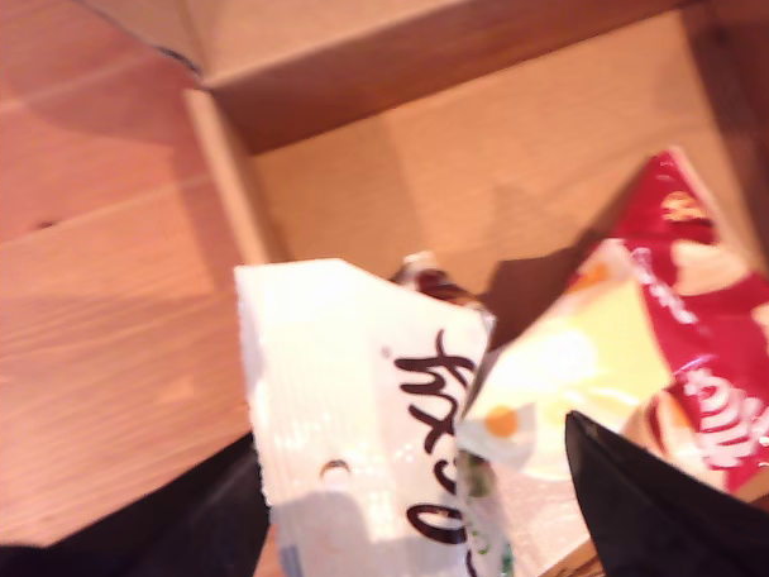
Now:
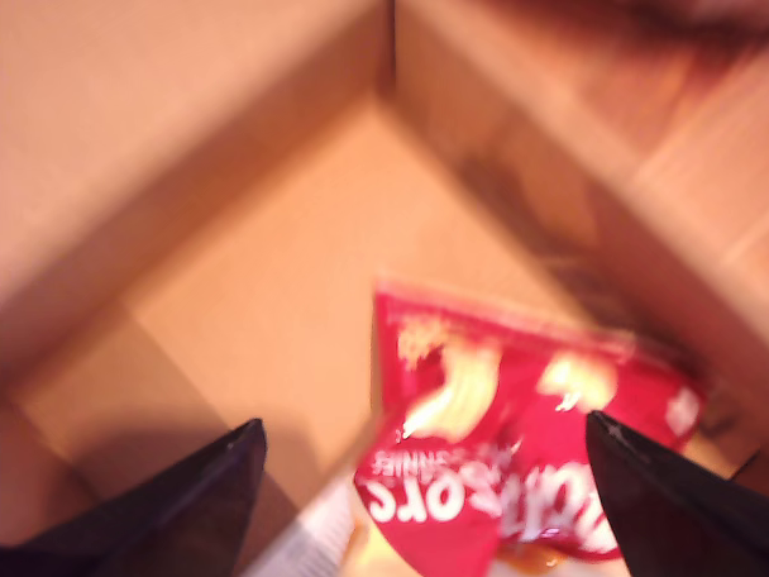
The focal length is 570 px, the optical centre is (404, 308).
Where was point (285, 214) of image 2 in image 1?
[547, 106]
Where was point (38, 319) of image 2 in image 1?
[333, 108]
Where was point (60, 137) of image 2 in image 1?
out of view
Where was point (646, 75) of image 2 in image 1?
out of view
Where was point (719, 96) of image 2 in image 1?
out of view
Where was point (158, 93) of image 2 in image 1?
out of view
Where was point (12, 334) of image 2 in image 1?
[310, 111]
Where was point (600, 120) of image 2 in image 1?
out of view
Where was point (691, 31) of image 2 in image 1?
out of view
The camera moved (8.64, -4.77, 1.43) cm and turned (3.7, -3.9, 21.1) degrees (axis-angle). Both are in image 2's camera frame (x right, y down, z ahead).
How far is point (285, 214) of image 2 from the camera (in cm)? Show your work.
In image 1: (547, 106)
Lens distortion: small
Corrected for the turn = (547, 106) rotated by (-3.7, 3.9, -21.1) degrees = (509, 99)
Parallax in x = 509 - 285 = 224 px
Pixels from centre = 509 - 404 = 105 px
Depth = (focal length * move right - pixels from centre * move ahead) / parallax = (570 * 8.64 - 105 * 1.43) / 224 = (4924.8 - 150.15) / 224 = 4774.65 / 224 = 21.3 cm
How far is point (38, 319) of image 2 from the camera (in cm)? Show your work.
In image 1: (333, 108)
Lens distortion: small
Corrected for the turn = (333, 108) rotated by (-3.7, 3.9, -21.1) degrees = (314, 180)
Parallax in x = 314 - 38 = 276 px
Pixels from centre = 314 - 404 = -90 px
Depth = (focal length * move right - pixels from centre * move ahead) / parallax = (570 * 8.64 - (-90) * 1.43) / 276 = (4924.8 - (-128.7)) / 276 = 5053.5 / 276 = 18.3 cm
